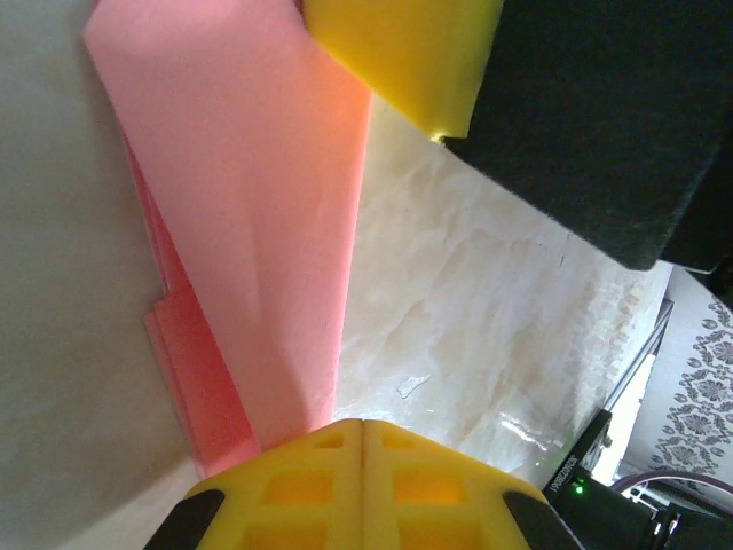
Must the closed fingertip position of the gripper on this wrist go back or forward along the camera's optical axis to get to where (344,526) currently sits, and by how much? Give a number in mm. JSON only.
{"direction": "back", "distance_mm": 37}

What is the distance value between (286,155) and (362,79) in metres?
0.017

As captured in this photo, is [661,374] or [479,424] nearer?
[479,424]

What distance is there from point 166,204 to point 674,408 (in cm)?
72.2

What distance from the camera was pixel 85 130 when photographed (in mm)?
61

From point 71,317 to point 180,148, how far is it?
3.0 centimetres

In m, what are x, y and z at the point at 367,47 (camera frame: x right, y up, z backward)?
(0.001, 0.034, -0.066)

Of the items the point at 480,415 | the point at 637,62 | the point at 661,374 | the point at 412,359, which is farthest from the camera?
the point at 661,374

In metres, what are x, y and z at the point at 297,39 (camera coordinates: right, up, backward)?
(-0.011, 0.041, -0.077)

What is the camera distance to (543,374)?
0.820 feet

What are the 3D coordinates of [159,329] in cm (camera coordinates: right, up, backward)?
(-3.4, -0.9, -7.7)

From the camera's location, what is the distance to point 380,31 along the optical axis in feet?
0.208

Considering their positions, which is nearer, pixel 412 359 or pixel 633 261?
pixel 633 261

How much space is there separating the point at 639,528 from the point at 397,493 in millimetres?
359

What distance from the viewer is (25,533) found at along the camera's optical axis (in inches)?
2.83

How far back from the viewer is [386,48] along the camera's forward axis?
0.064 metres

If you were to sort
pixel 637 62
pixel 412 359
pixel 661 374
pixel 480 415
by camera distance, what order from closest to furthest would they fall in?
pixel 637 62 < pixel 412 359 < pixel 480 415 < pixel 661 374

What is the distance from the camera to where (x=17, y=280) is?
6.0 centimetres

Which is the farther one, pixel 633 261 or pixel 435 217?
pixel 435 217

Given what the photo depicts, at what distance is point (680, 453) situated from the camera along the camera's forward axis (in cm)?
61.4

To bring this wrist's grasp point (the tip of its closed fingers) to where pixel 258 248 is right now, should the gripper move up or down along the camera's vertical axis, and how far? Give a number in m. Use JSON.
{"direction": "up", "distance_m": 0.039}

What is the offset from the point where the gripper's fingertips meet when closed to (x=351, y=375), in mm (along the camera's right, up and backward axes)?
(-3, 8, -28)

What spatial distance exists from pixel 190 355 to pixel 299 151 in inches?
1.56

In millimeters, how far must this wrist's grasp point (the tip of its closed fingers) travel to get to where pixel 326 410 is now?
15

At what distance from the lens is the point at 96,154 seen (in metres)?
0.062

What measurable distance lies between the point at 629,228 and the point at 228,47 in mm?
65

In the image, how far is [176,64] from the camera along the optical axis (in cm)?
6.5
